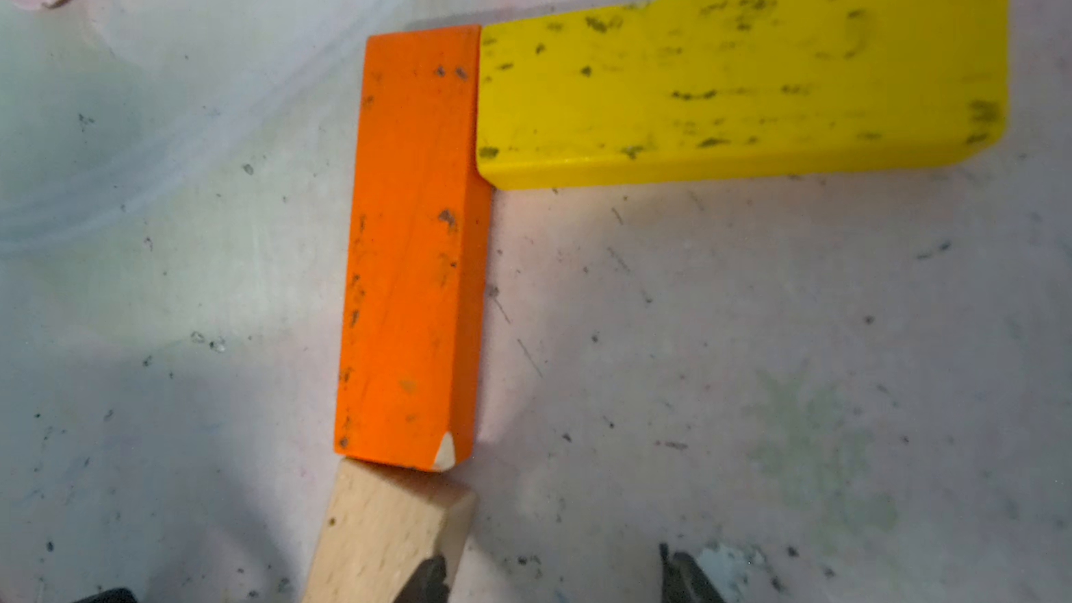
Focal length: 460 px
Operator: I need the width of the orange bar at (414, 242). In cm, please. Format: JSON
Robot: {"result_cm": 3.1}
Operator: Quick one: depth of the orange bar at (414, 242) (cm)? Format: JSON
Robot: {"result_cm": 9.8}
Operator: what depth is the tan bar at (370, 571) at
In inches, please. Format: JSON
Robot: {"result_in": 3.9}
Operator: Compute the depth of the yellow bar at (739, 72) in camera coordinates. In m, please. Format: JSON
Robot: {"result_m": 0.082}
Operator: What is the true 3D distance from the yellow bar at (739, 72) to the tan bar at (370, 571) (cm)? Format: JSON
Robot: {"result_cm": 11.7}
